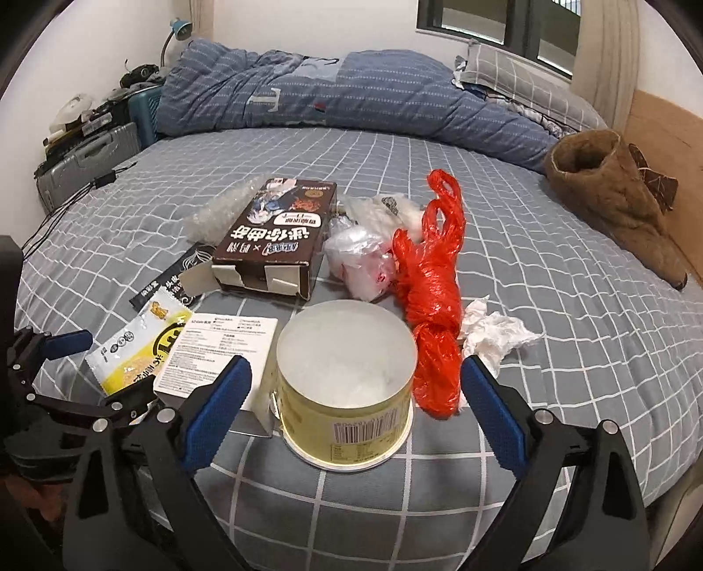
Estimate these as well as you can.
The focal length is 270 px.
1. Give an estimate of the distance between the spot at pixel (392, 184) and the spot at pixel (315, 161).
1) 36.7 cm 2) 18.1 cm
2
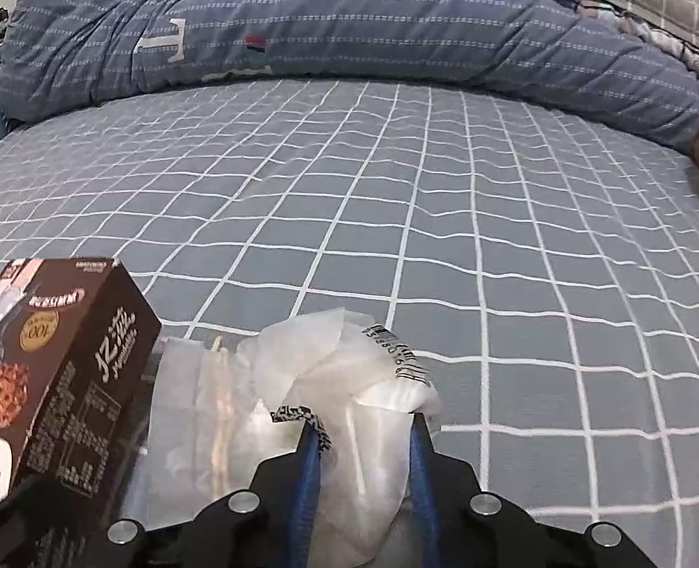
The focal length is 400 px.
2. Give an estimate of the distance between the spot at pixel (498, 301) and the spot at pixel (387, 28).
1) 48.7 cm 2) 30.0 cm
1
